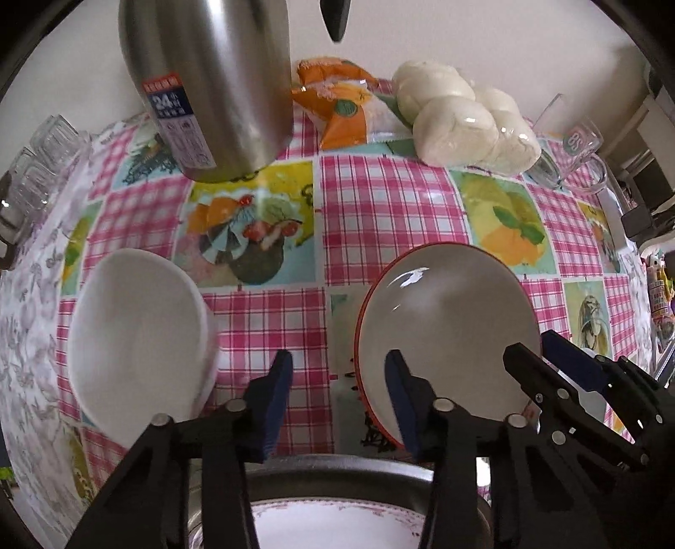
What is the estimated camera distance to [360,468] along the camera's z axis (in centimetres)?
10.0

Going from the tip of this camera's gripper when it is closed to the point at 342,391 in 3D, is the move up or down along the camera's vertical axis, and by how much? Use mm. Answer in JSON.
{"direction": "down", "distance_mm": 32}

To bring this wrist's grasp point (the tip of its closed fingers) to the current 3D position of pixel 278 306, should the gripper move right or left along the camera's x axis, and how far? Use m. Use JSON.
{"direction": "left", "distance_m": 0.040}

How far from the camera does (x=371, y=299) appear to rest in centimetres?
11.8

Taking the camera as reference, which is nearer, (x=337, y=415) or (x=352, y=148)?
(x=337, y=415)

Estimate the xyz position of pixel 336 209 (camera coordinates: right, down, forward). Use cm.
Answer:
(0.0, -6.4, 19.7)

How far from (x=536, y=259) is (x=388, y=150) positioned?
18.2 cm

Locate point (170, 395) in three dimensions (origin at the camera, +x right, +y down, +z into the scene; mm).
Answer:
(-122, 77, 151)

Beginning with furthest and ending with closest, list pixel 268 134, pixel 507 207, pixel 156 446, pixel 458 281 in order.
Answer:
1. pixel 507 207
2. pixel 268 134
3. pixel 458 281
4. pixel 156 446

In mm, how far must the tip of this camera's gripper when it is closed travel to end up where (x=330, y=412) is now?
54

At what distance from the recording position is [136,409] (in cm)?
14.2

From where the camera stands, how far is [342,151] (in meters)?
0.215

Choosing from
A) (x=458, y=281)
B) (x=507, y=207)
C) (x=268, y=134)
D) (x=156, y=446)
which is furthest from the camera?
(x=507, y=207)

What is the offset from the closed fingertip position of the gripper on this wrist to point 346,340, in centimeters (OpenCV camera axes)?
(0.7, -0.1, 4.1)

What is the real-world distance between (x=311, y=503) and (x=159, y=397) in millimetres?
134

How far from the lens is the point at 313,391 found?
0.162 meters

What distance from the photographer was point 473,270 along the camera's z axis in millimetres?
138

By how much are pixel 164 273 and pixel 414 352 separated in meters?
0.163

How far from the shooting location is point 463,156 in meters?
0.196

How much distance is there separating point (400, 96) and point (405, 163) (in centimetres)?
7.9

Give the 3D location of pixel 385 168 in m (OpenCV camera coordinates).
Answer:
(0.045, -0.110, 0.212)

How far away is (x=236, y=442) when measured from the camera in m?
0.063

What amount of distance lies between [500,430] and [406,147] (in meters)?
0.247

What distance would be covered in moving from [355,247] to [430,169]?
0.381 feet

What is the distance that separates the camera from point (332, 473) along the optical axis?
0.324ft

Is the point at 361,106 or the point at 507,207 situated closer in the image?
the point at 361,106

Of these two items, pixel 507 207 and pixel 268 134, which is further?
pixel 507 207
